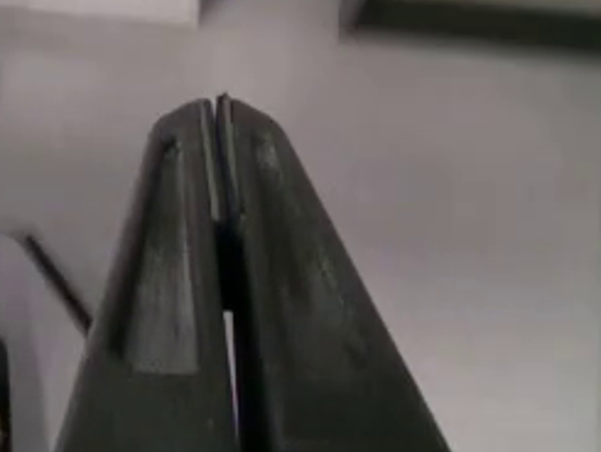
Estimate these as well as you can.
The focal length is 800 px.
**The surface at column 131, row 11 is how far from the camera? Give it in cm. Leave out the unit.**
88.3

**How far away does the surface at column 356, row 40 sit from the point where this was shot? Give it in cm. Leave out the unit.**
92.1

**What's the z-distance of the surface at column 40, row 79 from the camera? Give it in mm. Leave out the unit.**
864

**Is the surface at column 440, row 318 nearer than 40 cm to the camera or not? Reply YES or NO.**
NO.

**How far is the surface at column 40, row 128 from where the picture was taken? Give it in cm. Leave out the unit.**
86.4

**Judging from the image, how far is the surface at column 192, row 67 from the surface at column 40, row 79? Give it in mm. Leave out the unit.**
172

